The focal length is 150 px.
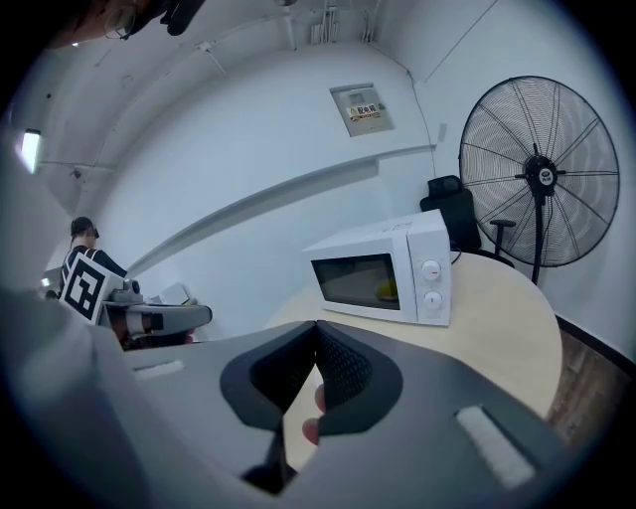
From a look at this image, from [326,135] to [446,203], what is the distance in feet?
3.801

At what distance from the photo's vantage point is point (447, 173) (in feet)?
3.415

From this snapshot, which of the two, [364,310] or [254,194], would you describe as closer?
[364,310]

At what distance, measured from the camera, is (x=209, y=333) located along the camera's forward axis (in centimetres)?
160.9

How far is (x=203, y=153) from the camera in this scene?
3.545ft

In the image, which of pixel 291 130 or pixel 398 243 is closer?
pixel 398 243

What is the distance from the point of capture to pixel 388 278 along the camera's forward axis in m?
0.348

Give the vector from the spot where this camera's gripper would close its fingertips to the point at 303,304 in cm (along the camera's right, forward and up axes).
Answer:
(-6.4, 55.9, -19.9)

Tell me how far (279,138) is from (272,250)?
3.252 feet

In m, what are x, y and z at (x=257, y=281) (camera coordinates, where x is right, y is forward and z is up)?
(-0.621, 1.449, -0.325)

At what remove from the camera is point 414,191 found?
3.878 feet

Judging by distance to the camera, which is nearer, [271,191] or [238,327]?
[271,191]

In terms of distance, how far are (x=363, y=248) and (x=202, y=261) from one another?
1766mm

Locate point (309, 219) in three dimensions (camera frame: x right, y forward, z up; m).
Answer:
(-0.085, 1.335, 0.278)

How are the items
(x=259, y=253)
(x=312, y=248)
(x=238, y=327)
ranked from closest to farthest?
(x=312, y=248) < (x=259, y=253) < (x=238, y=327)

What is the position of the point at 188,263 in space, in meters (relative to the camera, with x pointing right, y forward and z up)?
(-1.527, 1.429, -0.164)

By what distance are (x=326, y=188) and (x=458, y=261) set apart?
111.8 centimetres

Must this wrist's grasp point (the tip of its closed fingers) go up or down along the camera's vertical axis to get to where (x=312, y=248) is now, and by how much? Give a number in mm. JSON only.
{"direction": "up", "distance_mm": 60}

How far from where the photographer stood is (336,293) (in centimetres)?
48.7

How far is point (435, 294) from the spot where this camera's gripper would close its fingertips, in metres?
0.311

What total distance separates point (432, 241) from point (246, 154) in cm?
143.3

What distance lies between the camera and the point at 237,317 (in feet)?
5.045

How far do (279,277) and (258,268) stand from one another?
22.8cm

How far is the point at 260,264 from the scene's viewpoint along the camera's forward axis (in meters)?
1.416

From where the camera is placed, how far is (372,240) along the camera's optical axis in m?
0.335

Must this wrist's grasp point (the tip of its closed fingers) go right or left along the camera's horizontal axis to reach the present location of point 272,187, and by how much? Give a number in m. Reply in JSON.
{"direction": "left", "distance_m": 0.379}

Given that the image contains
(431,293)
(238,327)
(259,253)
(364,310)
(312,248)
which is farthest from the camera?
(238,327)
